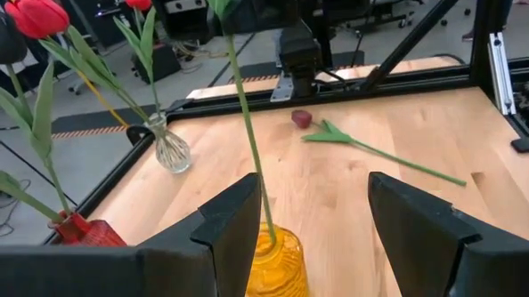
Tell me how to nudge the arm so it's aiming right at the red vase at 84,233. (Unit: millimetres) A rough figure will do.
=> Left 250 millimetres / down 163 millimetres.
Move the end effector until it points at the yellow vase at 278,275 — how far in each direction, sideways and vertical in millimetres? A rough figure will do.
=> Left 19 millimetres / down 148 millimetres.
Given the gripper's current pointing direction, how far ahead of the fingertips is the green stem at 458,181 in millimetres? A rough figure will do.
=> 260 millimetres.
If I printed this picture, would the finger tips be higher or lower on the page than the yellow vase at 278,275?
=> Higher.
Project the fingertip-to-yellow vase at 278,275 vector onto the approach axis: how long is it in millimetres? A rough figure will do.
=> 105 millimetres.
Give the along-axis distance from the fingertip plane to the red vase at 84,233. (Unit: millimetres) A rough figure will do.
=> 180 millimetres.
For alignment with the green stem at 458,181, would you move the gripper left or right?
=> Right.
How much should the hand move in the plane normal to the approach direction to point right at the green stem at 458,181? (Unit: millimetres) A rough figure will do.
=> Right 227 millimetres / down 136 millimetres.
